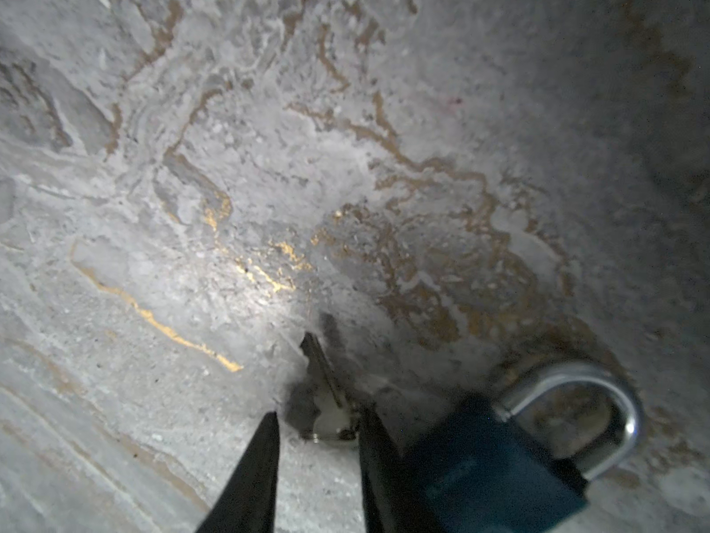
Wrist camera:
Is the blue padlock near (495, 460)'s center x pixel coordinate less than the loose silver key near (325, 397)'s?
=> No.
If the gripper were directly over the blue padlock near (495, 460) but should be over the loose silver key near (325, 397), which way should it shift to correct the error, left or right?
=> Left.
